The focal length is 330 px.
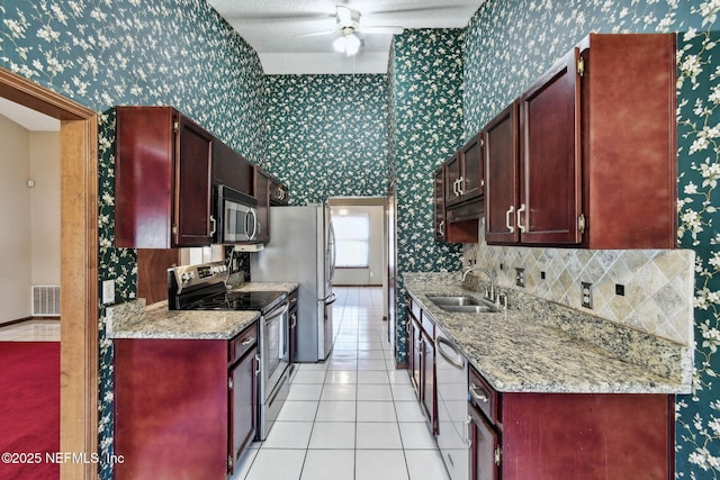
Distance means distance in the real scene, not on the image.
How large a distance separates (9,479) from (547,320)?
326 centimetres

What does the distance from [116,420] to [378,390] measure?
2.05m

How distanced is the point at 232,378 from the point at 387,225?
129 inches

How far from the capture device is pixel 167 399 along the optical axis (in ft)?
5.89

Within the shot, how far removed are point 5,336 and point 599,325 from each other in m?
6.59

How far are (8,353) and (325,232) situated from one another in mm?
3900

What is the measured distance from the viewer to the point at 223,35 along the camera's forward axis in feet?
11.1

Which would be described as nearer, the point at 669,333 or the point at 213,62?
the point at 669,333

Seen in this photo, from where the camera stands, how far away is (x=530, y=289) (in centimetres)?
217

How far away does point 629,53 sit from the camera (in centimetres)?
116

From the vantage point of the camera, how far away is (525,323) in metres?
1.97

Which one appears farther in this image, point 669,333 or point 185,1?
point 185,1

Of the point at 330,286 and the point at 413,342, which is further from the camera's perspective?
the point at 330,286

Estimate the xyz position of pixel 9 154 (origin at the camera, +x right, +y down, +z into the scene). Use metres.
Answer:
(-5.32, -1.30, 4.96)

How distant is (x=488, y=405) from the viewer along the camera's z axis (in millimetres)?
1253

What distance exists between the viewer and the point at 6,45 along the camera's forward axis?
50.4 inches

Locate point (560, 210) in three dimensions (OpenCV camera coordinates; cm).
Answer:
(78, -11, 127)

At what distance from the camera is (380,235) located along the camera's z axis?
1002 cm

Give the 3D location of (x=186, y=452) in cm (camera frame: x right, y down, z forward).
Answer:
(-95, 116, 179)

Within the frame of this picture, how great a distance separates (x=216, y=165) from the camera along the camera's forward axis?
231cm

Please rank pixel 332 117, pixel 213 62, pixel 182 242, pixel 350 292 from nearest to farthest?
pixel 182 242
pixel 213 62
pixel 332 117
pixel 350 292

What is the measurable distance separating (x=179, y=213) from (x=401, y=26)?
10.3 ft

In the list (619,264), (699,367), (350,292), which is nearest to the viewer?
(699,367)
